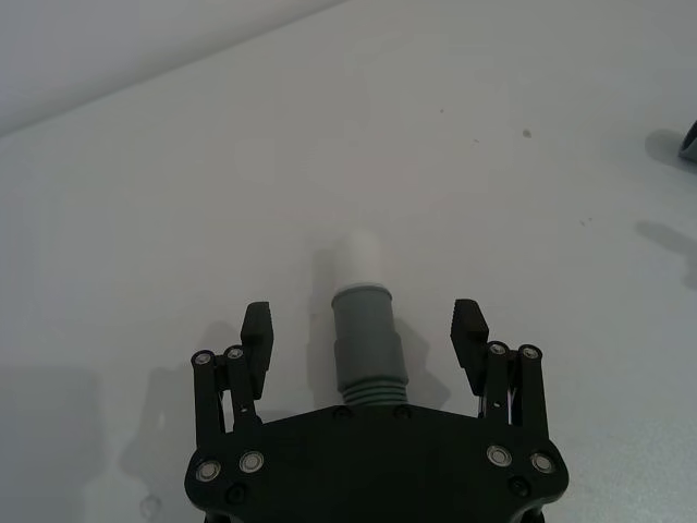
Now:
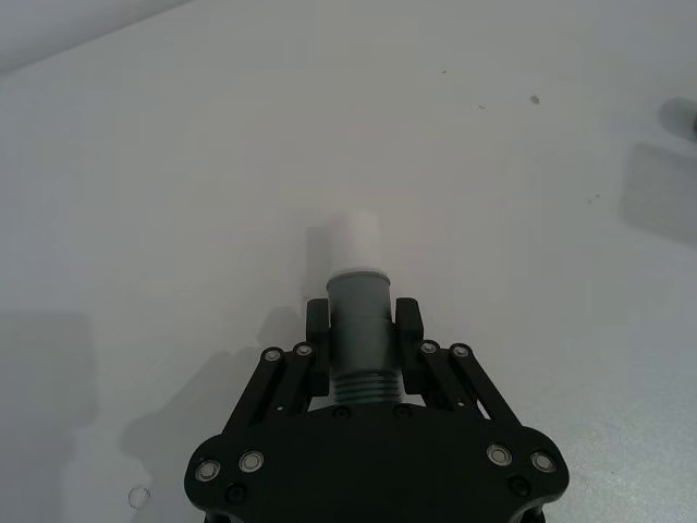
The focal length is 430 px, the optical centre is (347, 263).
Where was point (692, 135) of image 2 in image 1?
[677, 162]
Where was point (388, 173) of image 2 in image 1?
[389, 200]
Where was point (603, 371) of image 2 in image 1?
[603, 383]
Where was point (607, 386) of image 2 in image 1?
[607, 398]
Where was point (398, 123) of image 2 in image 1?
[398, 156]
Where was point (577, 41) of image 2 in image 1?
[564, 81]
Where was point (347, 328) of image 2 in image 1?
[351, 337]
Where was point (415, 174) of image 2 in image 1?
[415, 201]
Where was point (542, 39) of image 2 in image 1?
[531, 80]
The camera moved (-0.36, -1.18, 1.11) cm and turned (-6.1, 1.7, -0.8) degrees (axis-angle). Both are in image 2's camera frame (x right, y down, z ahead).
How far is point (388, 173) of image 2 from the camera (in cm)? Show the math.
Match in image 1: (389, 200)
Lens distortion: small
Corrected for the turn = (389, 200) rotated by (6.1, -1.7, 0.8) degrees = (378, 153)
Shift in y = 153 − 173 = -20 px
Pixels from centre = 153 − 263 = -110 px
Depth = (focal length × move down − pixels from centre × move ahead) / shift = (430 × (-1.18) − (-110) × 1.11) / (-20) = (-507.4 − (-122.1)) / (-20) = -385.3 / (-20) = 19.3 cm
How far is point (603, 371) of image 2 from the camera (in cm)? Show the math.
Match in image 1: (603, 383)
Lens distortion: small
Corrected for the turn = (603, 383) rotated by (6.1, -1.7, 0.8) degrees = (579, 337)
Shift in y = 337 − 371 = -34 px
Pixels from centre = 337 − 263 = 74 px
Depth = (focal length × move down − pixels from centre × move ahead) / shift = (430 × (-1.18) − 74 × 1.11) / (-34) = (-507.4 − 82.14) / (-34) = -589.54 / (-34) = 17.3 cm
